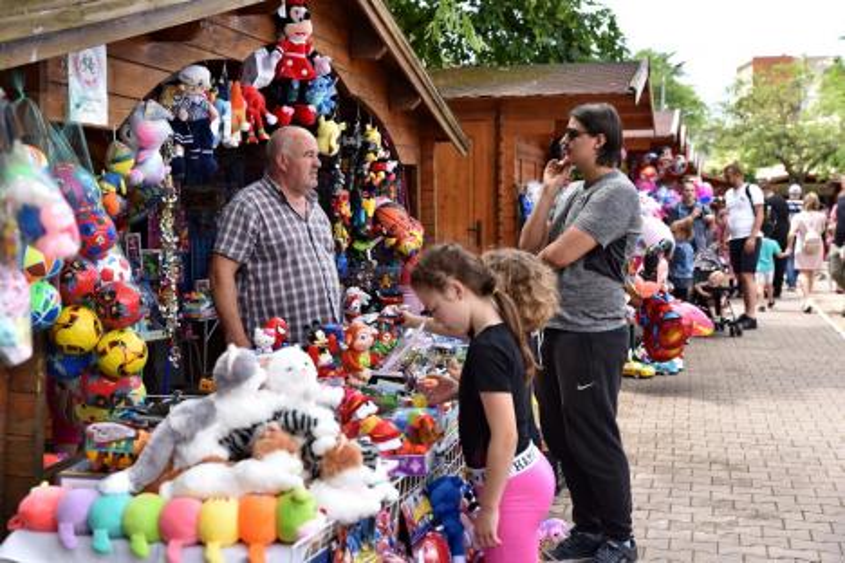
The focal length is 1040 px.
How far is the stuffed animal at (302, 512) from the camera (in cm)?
260.4
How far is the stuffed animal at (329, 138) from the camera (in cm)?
602.3
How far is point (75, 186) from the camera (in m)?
3.565
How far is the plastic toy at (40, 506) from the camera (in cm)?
276.8
